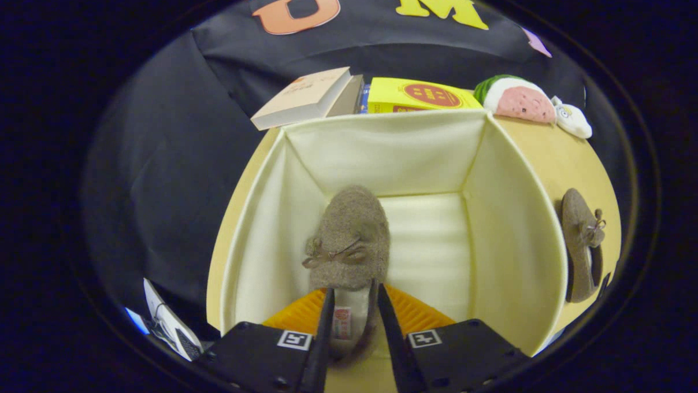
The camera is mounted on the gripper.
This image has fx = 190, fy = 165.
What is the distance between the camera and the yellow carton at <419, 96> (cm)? 31.3 cm.
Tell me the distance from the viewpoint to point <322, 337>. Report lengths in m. 0.063 m.
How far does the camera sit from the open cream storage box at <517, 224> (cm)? 9.7 cm.
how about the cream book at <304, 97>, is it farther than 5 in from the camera Yes.
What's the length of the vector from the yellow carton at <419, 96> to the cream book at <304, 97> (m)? 0.230 m.
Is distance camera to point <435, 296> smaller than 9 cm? No.
